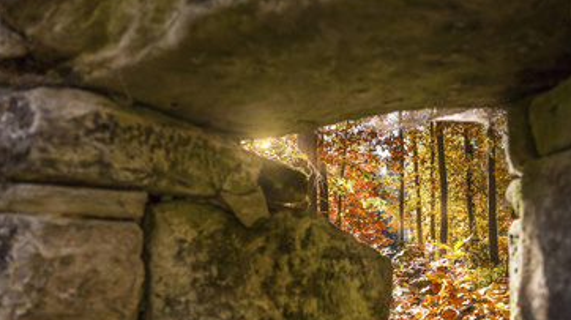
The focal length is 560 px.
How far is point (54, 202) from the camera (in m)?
0.728
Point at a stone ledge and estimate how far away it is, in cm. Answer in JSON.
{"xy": [70, 200], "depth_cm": 73.5}
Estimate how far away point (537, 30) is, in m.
0.675
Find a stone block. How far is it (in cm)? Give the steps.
Position in the image: (261, 281)
Edges: (150, 275), (390, 293)
Span in the image = √((390 - 150)² + (293 - 275)²) = 241 px
Real span ≈ 37.3 cm
Distance = focal length · real span / span in the image = 560 · 37.3 / 241 = 86.7 cm
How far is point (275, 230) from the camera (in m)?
0.913
